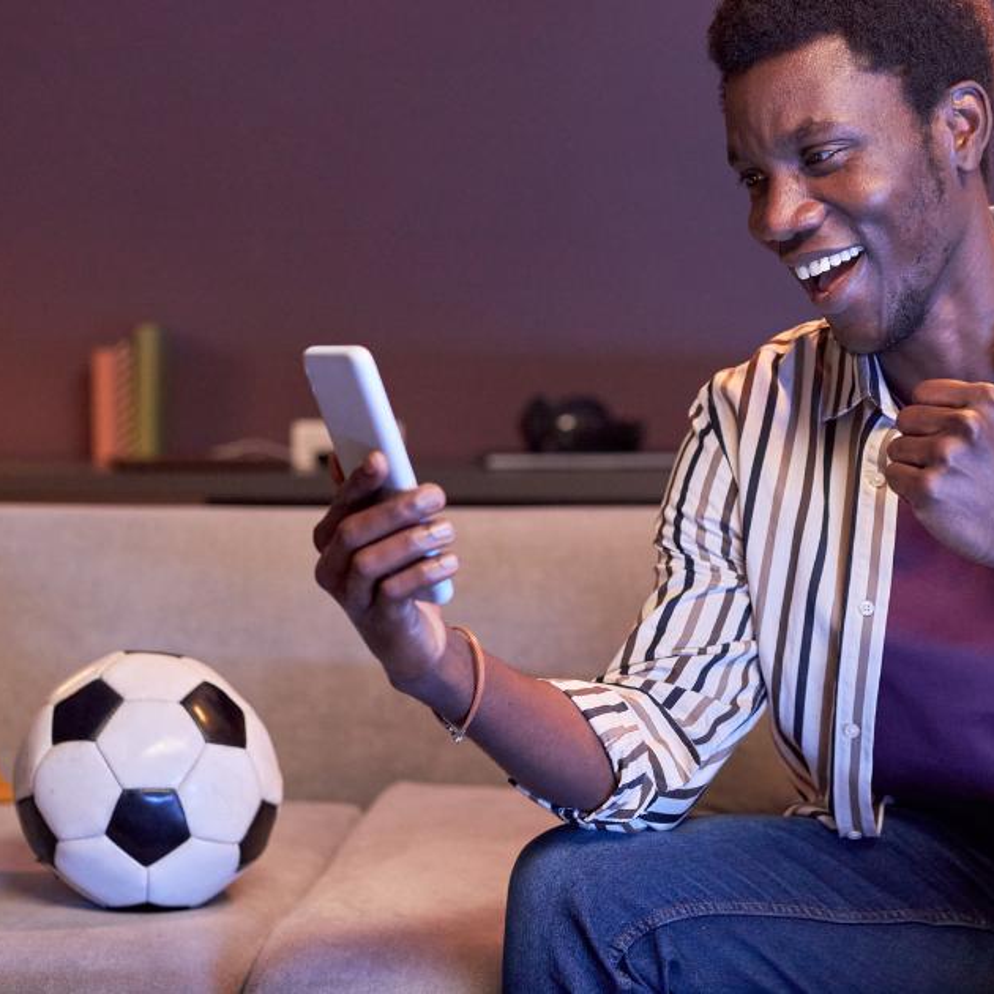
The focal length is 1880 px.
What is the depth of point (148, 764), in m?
1.957
